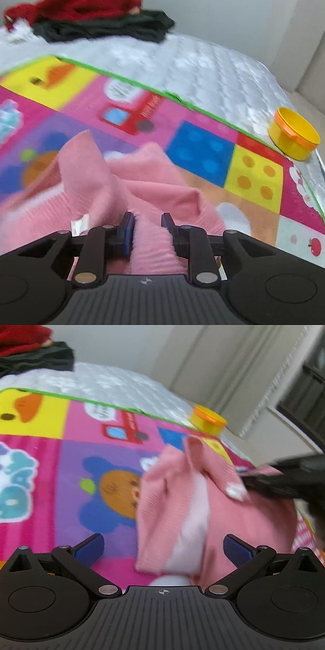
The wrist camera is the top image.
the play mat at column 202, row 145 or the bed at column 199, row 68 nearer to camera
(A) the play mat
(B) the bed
(A)
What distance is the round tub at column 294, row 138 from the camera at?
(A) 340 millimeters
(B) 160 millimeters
(A)
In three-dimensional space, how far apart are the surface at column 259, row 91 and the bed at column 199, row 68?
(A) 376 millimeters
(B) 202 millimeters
(B)
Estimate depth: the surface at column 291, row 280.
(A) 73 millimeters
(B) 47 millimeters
(B)
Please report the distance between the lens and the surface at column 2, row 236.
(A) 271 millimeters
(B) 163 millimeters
(B)
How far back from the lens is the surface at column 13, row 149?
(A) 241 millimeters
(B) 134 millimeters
(A)
